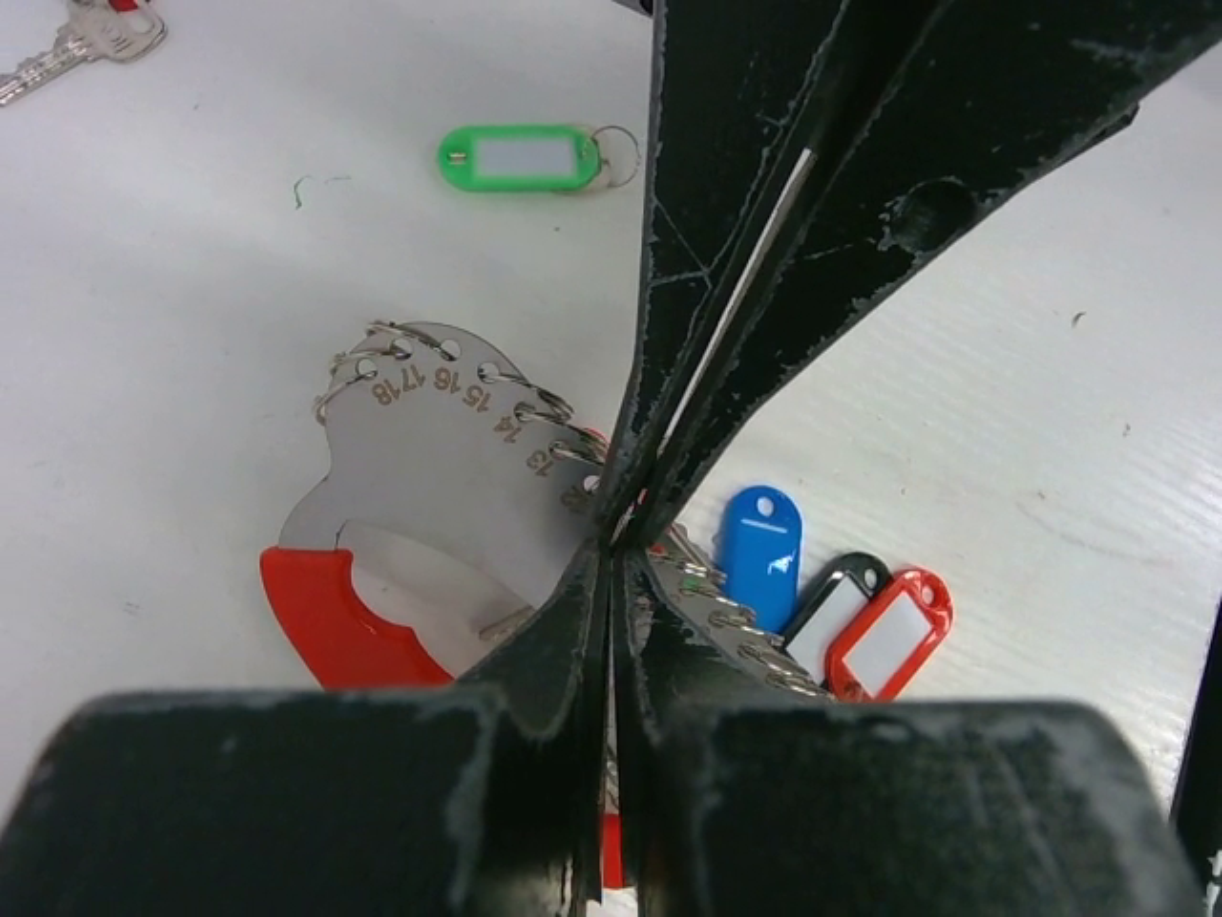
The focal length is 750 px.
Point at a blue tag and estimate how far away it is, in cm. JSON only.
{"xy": [760, 524], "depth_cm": 20.9}
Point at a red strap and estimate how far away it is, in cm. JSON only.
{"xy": [350, 648], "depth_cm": 16.0}
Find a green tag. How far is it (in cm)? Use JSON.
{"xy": [499, 157], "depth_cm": 22.4}
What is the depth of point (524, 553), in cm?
15.0
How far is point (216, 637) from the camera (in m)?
0.189
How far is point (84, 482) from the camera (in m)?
0.193
